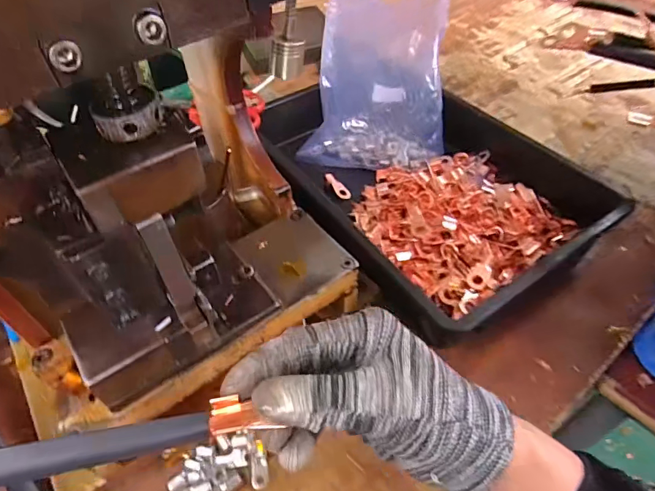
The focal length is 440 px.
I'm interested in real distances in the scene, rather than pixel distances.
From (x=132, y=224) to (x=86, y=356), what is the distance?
11.0 cm

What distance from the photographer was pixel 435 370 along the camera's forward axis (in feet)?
0.691

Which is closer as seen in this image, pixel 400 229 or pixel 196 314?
pixel 196 314

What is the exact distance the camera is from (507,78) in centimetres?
67.5

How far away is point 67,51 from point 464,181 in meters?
0.416

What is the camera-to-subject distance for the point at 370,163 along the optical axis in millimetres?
542

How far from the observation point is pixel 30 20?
0.451 ft

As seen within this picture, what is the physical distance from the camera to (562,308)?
0.419 m

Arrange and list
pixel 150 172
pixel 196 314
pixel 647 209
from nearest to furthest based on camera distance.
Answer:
pixel 150 172 < pixel 196 314 < pixel 647 209

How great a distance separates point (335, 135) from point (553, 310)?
0.321 m

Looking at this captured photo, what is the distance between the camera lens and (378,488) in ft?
1.061

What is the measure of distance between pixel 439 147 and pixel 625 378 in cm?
30.5

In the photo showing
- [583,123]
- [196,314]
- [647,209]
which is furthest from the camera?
[583,123]

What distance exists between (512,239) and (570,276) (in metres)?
0.064

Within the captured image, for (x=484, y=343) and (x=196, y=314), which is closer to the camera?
(x=196, y=314)

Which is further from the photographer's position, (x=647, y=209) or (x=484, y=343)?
(x=647, y=209)

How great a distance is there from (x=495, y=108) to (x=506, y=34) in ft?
0.730

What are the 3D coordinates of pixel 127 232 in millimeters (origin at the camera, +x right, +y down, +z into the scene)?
(-93, -6, 198)

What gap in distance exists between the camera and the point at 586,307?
0.420 metres

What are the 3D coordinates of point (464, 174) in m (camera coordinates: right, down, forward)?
(0.151, -0.078, 0.494)

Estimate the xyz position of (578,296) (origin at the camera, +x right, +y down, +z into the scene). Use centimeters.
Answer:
(23.7, 4.8, 42.7)

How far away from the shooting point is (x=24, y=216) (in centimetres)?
19.8

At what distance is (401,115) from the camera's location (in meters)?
0.547
